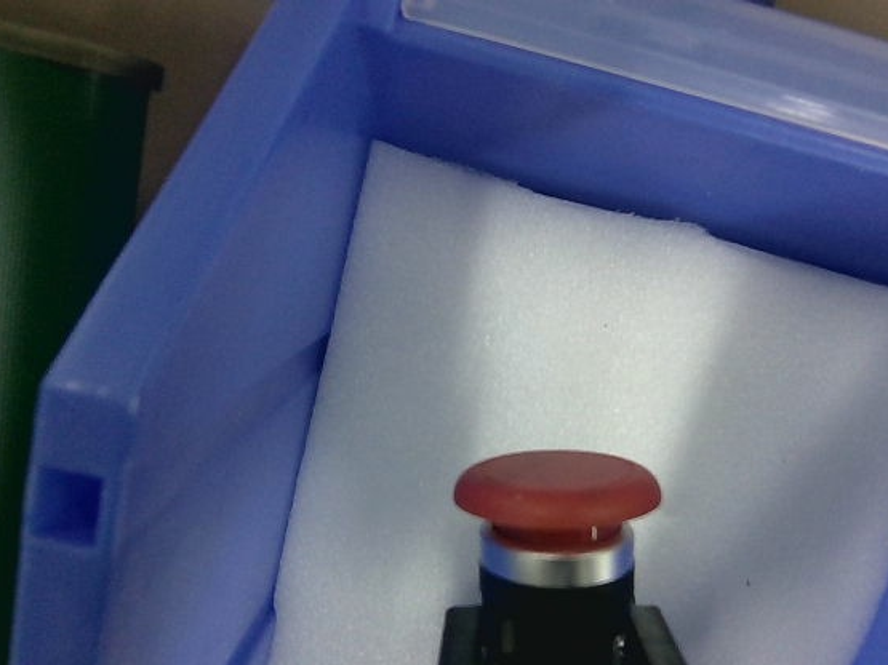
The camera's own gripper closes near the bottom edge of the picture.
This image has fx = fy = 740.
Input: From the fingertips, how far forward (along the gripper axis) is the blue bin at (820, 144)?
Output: approximately 0.009 metres
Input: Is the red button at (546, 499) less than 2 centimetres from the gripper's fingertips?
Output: no
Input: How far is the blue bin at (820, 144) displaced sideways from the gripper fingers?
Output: right by 0.056 metres
